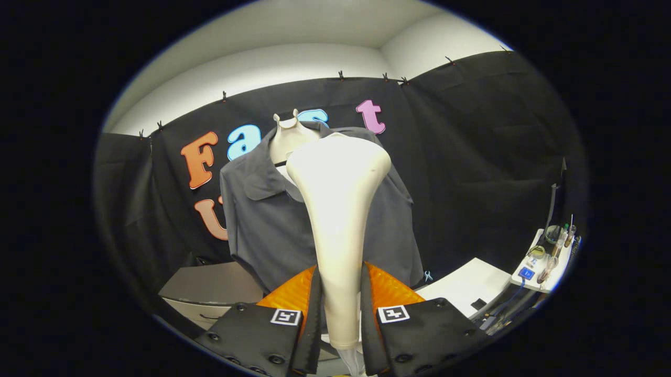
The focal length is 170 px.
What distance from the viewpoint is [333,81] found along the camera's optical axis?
1022mm

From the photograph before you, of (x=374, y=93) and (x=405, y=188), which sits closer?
(x=405, y=188)

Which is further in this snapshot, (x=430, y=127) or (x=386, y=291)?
(x=430, y=127)

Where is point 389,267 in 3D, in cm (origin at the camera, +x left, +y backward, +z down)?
(-13.9, -42.8, 23.3)

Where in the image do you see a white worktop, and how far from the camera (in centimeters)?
(466, 290), 57.6 centimeters

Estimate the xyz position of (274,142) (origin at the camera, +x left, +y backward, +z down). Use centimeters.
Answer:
(16.1, -38.8, -15.1)

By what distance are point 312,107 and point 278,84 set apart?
0.358 metres

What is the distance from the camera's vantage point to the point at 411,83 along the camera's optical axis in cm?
110.2

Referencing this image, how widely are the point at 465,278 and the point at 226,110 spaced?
193.3 centimetres

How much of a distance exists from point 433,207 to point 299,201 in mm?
1186

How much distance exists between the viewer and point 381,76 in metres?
1.187

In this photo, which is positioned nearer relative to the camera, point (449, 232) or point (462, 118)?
point (462, 118)

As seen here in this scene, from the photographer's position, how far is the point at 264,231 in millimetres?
367

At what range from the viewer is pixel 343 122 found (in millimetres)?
1078

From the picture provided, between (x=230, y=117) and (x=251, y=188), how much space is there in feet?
3.039

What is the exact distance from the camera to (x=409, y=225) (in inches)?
16.32

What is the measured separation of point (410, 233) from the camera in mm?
418

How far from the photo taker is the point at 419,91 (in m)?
1.071

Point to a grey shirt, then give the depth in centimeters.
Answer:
(262,219), 36.7 centimeters

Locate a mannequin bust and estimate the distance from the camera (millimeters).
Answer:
[288, 139], 393 millimeters
